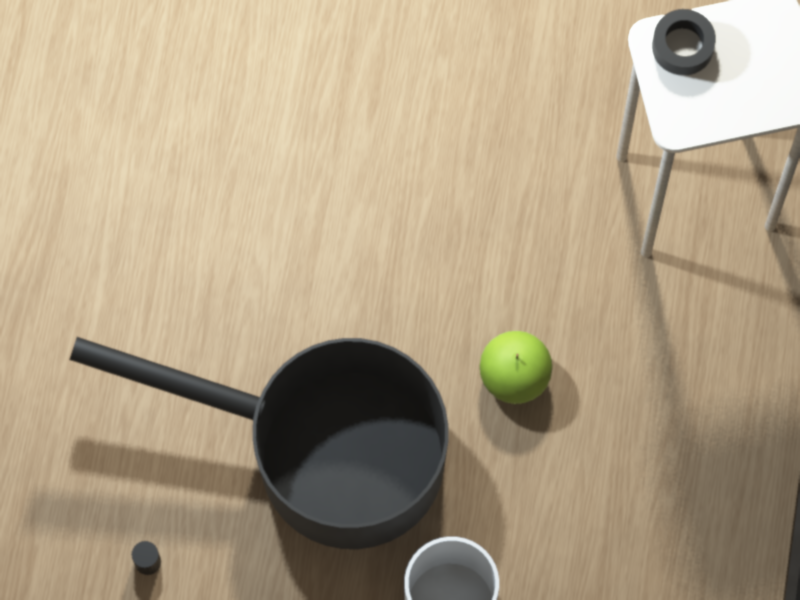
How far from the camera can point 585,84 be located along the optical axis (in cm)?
284.0

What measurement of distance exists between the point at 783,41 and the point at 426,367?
462mm

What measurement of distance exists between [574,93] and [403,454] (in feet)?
1.25

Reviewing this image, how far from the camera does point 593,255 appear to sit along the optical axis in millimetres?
2790

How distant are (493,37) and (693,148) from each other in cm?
40.0

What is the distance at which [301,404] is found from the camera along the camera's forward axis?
108.05 inches

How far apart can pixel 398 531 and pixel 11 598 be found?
346mm

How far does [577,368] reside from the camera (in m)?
2.76

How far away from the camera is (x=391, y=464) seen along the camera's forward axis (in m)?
2.73

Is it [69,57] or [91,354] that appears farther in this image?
[69,57]

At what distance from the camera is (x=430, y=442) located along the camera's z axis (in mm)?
2733

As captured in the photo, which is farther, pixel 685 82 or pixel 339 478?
pixel 339 478

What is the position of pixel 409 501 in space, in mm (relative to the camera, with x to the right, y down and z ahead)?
(8, 179, 2717)

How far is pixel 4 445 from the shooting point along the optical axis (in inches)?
107.82

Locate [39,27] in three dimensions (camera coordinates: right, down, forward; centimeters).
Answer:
(-33.7, -25.5, 286.0)

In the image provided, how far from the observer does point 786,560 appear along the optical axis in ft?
8.87

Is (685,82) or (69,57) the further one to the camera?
(69,57)
